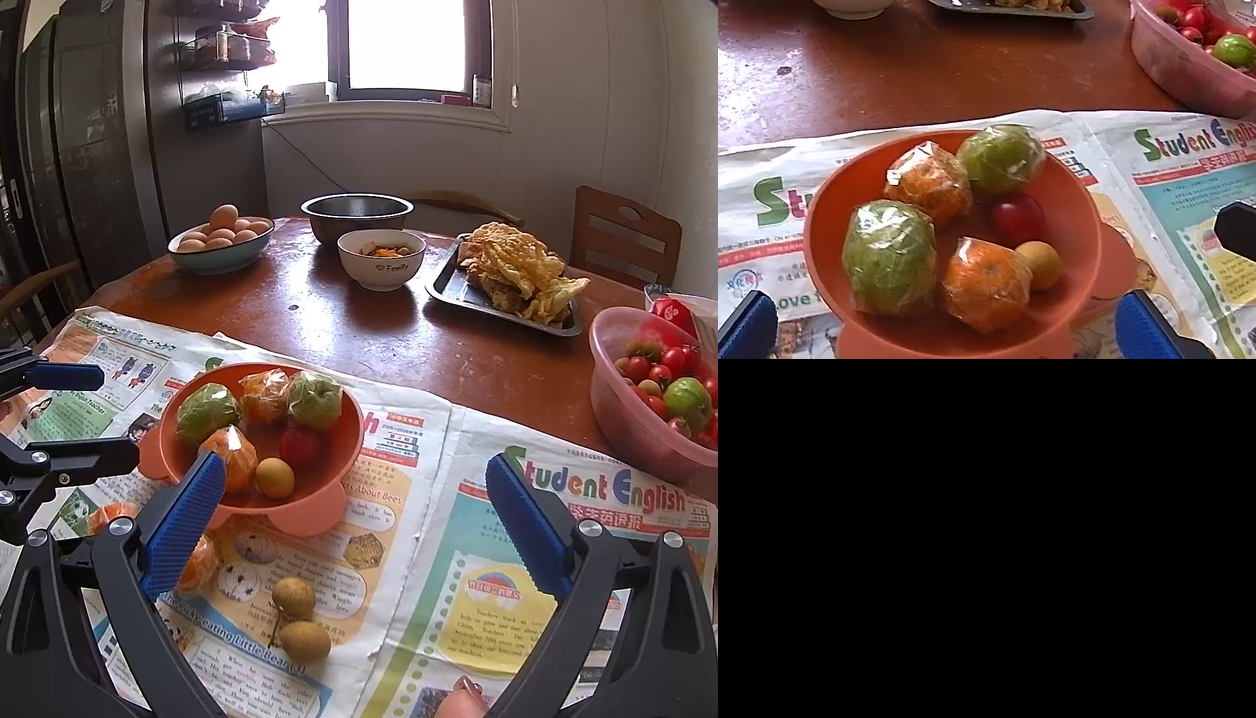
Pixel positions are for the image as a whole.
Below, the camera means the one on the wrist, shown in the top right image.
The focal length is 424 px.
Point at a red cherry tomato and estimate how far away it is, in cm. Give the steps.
Pixel: (1016, 220)
Edge pixels: (989, 224), (1045, 214)
Apparent size = sqrt((1045 - 989)**2 + (224 - 214)**2) = 57 px
Real size ~ 3.0 cm
Distance = focal length * real size / apparent size = 424 * 3.0 / 57 = 22.3 cm
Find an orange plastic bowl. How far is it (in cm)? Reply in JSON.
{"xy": [1081, 238], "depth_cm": 22.5}
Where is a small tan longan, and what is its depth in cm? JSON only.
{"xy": [1038, 266], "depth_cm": 20.3}
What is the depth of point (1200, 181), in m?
0.30
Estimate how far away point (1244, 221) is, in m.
0.12
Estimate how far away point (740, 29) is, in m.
0.35
